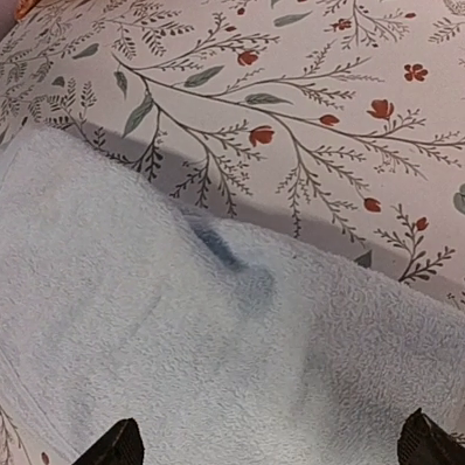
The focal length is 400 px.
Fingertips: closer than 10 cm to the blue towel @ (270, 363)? yes
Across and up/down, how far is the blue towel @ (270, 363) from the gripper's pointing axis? 0.1 cm right and 3.6 cm down
